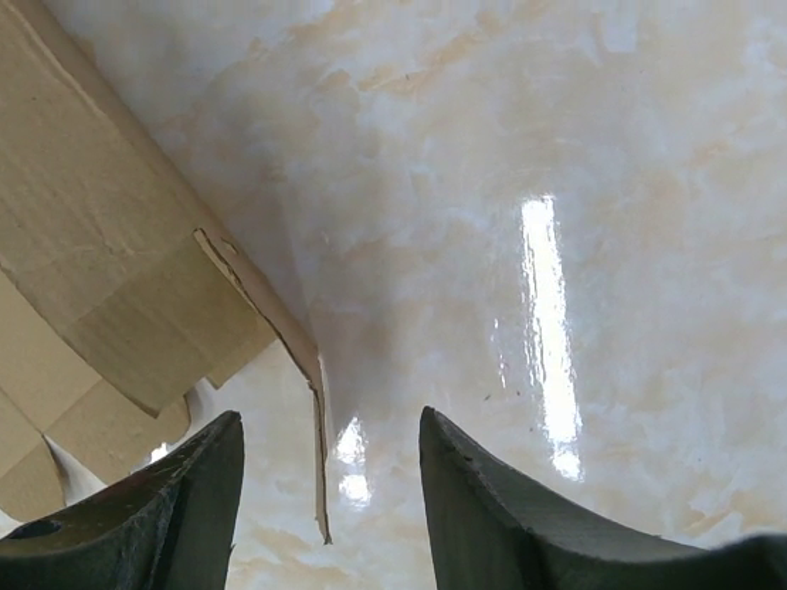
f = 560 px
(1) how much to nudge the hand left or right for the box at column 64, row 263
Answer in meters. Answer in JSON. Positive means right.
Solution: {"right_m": -0.08}
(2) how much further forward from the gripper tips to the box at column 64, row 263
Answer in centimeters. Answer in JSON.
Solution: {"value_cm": 4}
